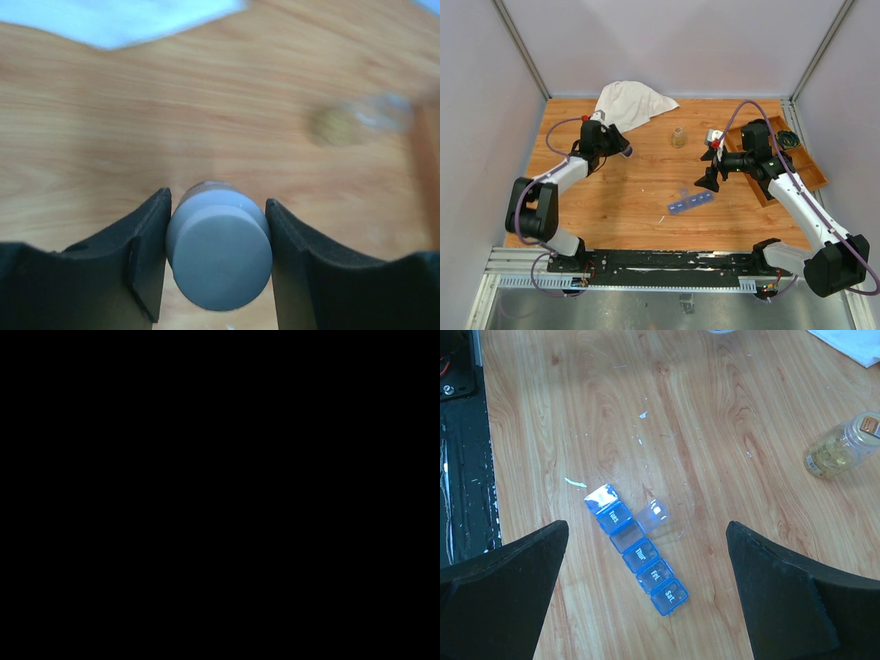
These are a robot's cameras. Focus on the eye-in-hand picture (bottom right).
[request] find the forward offset of the narrow translucent blue pill-organizer strip at (638, 557) from the fingertips along the gripper's axis
A rough figure will do.
[reply] 7 centimetres
[request] quick check: the narrow translucent blue pill-organizer strip at (638, 557) left or right of the tool tip
[reply] Left
